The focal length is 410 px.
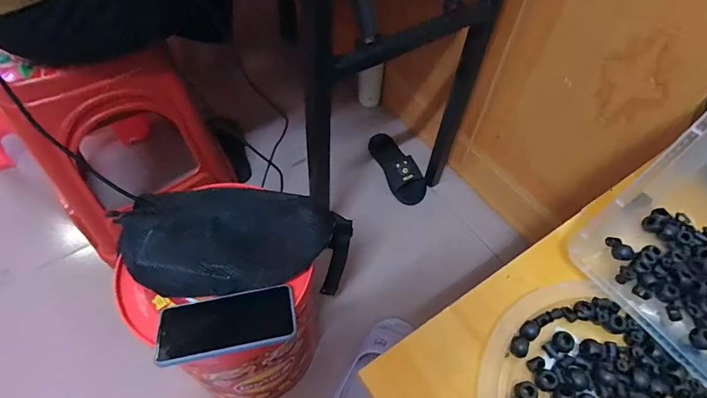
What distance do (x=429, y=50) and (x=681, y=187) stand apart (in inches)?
27.29

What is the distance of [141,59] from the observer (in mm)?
743

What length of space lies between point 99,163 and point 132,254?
75.1 centimetres

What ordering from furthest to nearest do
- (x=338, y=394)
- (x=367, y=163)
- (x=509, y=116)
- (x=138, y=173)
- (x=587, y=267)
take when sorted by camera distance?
(x=138, y=173) > (x=367, y=163) > (x=509, y=116) > (x=338, y=394) > (x=587, y=267)

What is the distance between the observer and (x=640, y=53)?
60.4cm

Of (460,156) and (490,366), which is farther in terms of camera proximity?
(460,156)

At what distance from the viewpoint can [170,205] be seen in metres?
0.53

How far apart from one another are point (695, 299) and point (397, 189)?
0.72m

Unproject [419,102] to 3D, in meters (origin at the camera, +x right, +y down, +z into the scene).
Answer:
(0.185, -0.268, 1.149)

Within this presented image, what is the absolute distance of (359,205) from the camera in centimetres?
104.4

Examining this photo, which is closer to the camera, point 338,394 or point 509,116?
point 338,394

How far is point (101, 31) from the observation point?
65.2 centimetres

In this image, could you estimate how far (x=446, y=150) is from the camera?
3.242 ft

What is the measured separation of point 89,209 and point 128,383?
105.8 cm

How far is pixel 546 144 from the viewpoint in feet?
2.72

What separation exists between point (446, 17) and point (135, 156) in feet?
3.17

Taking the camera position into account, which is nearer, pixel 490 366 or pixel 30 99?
pixel 490 366

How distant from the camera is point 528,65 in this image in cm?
77.9

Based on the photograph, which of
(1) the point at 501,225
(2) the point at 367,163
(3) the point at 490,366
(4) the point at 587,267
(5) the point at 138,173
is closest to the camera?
(3) the point at 490,366

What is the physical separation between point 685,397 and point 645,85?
46.4cm

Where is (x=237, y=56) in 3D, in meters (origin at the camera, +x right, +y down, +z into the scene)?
(-0.293, -0.358, 1.039)

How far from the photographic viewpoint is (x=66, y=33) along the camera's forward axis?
1.957 feet

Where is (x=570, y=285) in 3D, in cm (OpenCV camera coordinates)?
(20.3, 8.1, 38.6)
